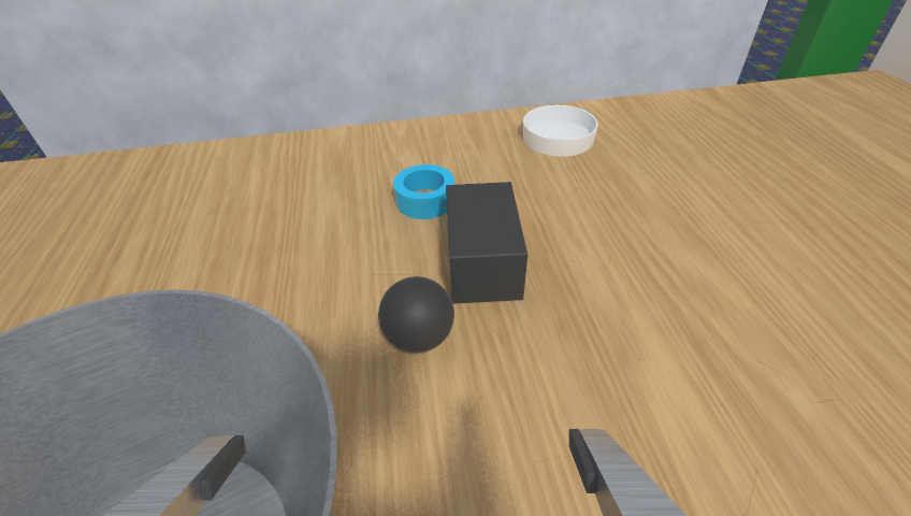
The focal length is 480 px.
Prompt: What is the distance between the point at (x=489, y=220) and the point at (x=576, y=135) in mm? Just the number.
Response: 198

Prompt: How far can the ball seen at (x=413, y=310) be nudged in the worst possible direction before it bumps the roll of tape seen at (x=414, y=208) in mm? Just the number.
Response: 92

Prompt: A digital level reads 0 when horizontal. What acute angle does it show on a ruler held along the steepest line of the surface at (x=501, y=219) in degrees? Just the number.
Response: 0

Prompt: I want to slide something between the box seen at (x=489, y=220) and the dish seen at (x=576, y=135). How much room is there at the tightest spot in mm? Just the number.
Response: 108

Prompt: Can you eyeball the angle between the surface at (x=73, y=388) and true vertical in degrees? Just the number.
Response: 22

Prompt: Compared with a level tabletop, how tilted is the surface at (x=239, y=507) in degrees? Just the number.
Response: 0

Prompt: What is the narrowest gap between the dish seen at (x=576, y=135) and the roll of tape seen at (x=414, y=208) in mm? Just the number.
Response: 96

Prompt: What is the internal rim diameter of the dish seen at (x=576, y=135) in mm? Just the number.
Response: 65

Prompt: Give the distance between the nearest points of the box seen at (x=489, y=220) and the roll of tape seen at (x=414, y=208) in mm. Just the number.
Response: 18

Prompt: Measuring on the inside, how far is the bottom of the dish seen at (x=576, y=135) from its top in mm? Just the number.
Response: 15

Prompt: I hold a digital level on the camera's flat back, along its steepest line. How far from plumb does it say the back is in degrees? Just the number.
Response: 43

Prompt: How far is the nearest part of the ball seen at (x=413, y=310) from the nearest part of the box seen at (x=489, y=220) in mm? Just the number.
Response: 11

